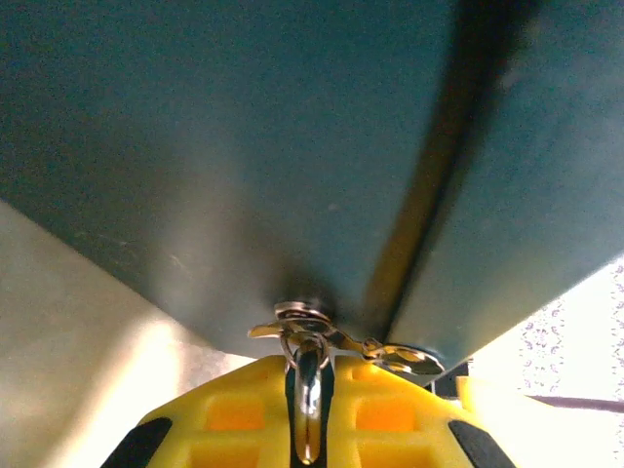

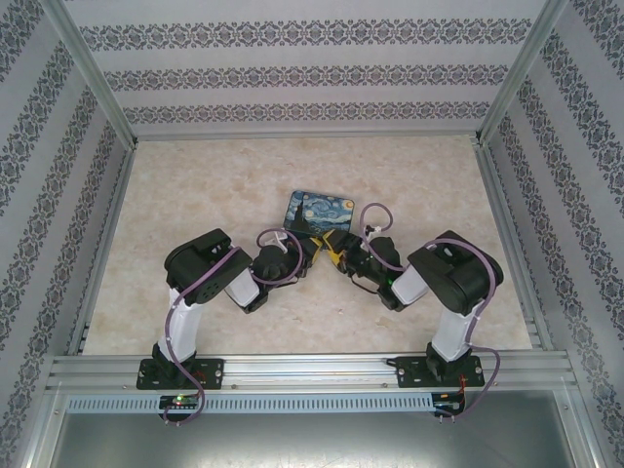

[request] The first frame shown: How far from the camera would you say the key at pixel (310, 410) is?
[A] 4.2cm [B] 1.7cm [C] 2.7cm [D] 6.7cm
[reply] D
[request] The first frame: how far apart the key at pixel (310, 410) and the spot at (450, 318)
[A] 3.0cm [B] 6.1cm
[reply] A
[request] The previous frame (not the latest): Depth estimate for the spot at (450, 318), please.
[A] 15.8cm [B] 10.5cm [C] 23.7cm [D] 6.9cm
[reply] D
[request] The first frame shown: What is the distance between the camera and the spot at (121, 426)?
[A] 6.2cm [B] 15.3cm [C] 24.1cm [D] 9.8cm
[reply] D
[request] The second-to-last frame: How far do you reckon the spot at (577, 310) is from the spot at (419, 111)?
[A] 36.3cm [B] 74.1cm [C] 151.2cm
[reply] B
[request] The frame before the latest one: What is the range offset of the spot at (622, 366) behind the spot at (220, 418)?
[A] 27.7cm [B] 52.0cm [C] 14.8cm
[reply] B
